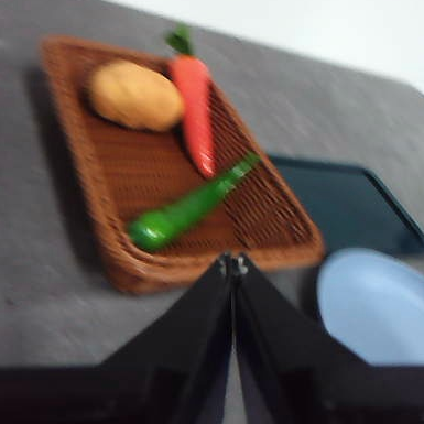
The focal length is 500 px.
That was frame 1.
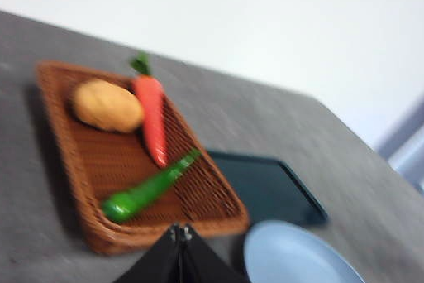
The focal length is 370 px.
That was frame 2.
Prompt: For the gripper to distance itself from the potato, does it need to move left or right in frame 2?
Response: right

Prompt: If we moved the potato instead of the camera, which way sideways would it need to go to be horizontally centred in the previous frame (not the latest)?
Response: right

